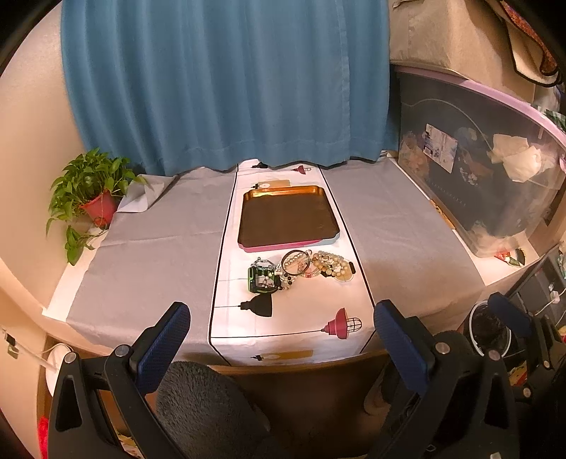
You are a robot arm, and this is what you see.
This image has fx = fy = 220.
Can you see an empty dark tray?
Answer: Yes
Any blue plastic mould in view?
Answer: No
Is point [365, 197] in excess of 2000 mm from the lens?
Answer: No
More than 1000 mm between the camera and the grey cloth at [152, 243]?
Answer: No
